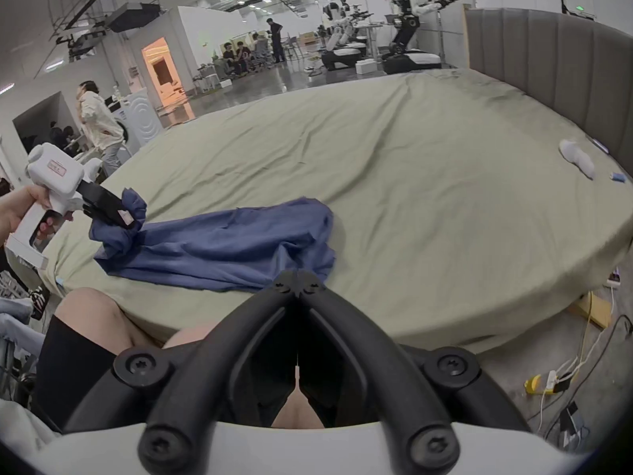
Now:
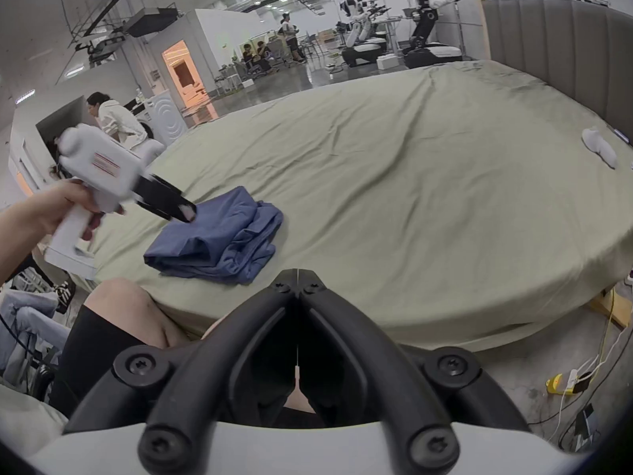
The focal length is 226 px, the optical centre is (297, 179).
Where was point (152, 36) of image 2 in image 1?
[133, 31]
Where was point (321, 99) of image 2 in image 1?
[295, 103]
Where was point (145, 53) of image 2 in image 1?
[125, 49]
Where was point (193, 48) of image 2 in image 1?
[173, 45]
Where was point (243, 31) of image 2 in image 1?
[225, 30]
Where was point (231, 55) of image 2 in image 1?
[211, 54]
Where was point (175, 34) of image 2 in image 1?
[156, 31]
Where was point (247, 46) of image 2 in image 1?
[227, 46]
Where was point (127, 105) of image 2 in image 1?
[105, 101]
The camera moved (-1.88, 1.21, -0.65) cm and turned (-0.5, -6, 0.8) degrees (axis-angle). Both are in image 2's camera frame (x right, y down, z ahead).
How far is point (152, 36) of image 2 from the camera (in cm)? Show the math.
In image 1: (133, 31)
Lens distortion: too large to triangulate
Depth ≈ 591.8 cm
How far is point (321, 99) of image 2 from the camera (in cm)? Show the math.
In image 1: (295, 103)
Lens distortion: small
Corrected for the turn = (295, 103) rotated by (0.5, 6, -0.8) degrees = (318, 100)
Parallax in x = 318 − 321 = -3 px, too small to triangulate
Depth ≈ 94.2 cm
